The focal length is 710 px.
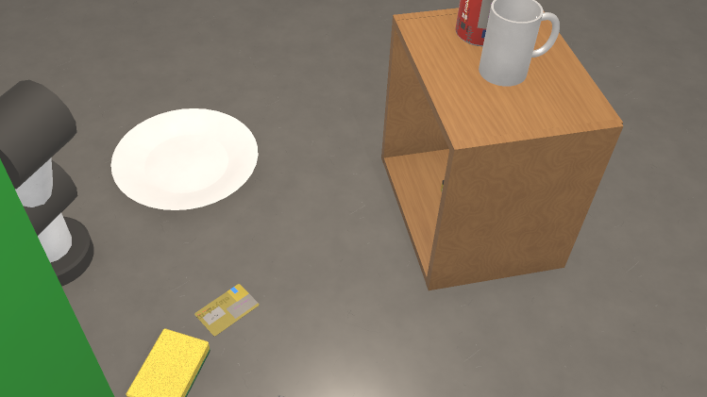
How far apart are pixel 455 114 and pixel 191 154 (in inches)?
22.57

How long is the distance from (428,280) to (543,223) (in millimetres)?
198

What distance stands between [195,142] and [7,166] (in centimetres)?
48.4

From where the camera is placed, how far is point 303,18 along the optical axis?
5.324 feet

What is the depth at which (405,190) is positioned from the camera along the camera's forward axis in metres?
1.249

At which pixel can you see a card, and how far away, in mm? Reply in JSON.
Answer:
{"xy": [227, 309], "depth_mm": 1088}

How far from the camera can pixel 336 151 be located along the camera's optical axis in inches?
52.41

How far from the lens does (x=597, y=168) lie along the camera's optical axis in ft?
3.238

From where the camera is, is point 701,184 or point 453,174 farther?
point 701,184

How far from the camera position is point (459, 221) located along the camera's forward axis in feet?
3.301

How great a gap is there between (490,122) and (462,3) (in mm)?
200

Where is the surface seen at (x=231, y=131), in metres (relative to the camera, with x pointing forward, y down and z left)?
(1.340, -0.127, 0.231)

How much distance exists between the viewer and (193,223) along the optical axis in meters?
1.204

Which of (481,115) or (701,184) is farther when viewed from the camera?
(701,184)

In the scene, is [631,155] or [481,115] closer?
[481,115]

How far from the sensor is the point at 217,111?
1365 mm

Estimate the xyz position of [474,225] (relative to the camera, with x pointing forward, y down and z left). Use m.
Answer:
(1.022, 0.039, -0.174)

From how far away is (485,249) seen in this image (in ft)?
3.521

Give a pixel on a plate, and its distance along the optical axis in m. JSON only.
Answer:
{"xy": [184, 158], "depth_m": 1.301}

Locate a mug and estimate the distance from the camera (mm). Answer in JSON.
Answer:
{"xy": [513, 39], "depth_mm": 925}
